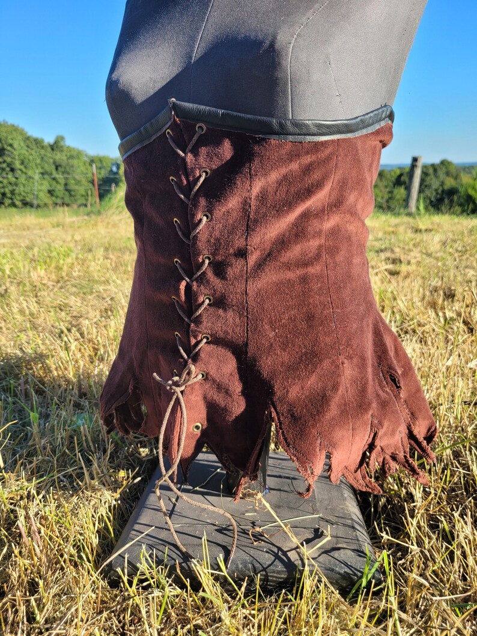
true length of the brown velvet corset: 418 millimeters
estimated 3D distance, the black leather trim at <256, 124> to the brown lace cord at <187, 371>: 268 millimeters
the brown velvet corset breadth: 291 millimeters
grip width for the black leather trim: 19 millimeters
